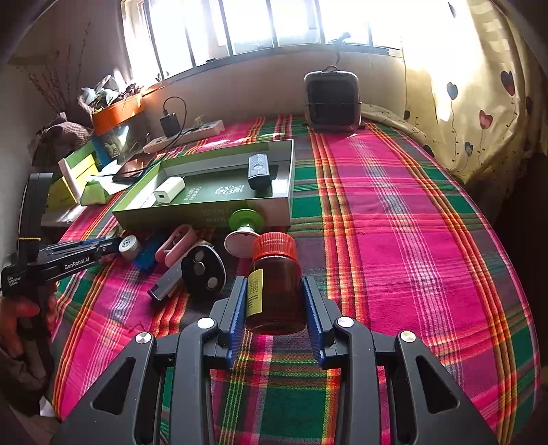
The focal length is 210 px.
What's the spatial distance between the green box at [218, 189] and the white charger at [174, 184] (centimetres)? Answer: 7.0 centimetres.
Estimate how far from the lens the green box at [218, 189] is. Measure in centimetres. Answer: 28.0 centimetres.
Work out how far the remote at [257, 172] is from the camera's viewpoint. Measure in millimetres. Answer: 251 millimetres.
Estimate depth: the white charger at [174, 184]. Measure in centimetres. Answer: 28.1 centimetres.
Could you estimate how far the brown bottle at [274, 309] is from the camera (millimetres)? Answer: 94 millimetres.
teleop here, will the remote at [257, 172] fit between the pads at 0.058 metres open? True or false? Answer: True.
